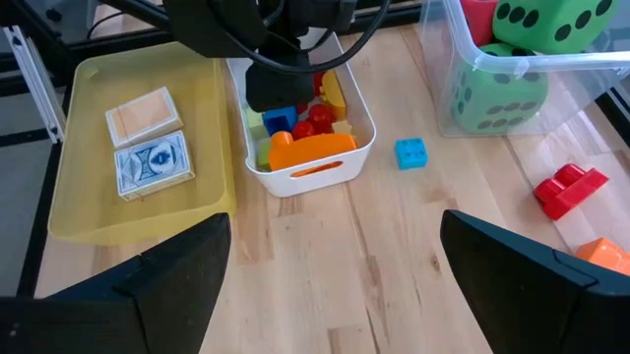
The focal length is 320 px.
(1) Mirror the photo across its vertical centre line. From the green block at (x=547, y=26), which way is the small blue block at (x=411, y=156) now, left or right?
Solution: Right
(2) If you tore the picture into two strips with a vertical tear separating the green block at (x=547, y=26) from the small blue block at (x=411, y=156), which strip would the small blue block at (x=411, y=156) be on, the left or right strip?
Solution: Left
